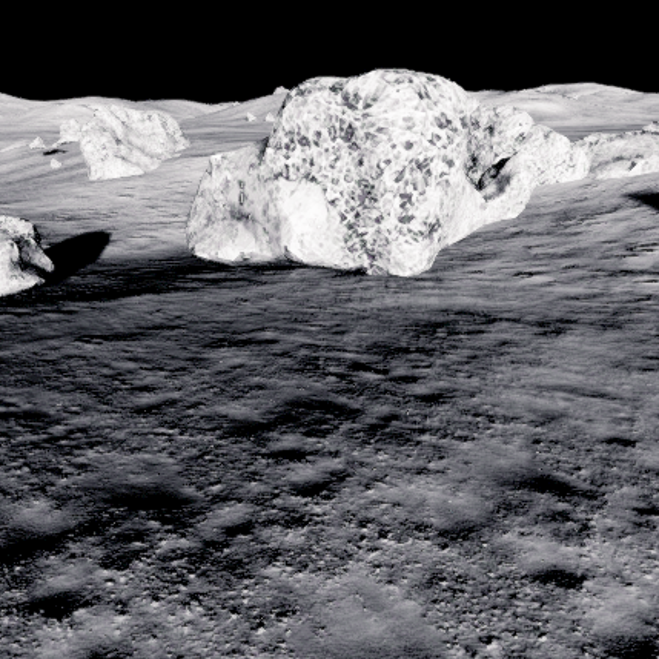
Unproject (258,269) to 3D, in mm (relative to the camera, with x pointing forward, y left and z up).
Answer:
(24055, 3522, 2787)

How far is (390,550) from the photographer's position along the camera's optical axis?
6.06 metres

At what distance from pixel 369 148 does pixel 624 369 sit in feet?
37.4

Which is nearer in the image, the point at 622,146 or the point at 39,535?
the point at 39,535

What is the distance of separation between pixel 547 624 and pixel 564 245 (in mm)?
22430

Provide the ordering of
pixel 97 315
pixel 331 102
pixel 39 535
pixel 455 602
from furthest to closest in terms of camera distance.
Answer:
pixel 331 102 > pixel 97 315 > pixel 39 535 > pixel 455 602

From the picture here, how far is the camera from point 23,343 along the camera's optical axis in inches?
505

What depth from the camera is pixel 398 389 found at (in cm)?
1079

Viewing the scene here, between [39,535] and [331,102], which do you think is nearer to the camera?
[39,535]

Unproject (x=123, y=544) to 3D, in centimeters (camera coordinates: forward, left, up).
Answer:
(574, 263, -274)

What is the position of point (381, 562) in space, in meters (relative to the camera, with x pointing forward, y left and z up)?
(5.84, -0.63, -2.89)

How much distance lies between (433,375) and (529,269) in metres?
11.7

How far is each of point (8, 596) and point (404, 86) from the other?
19195 millimetres

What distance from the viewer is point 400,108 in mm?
18611

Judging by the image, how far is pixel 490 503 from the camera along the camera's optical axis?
7161mm

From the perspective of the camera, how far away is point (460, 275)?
823 inches

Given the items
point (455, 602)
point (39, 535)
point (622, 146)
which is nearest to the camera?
point (455, 602)

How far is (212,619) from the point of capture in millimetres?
4815

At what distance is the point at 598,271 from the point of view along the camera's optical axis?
2064 cm

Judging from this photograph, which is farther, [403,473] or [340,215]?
[340,215]

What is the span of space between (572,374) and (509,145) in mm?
28424

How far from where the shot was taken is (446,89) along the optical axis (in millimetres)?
19992

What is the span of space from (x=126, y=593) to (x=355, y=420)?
5264 mm
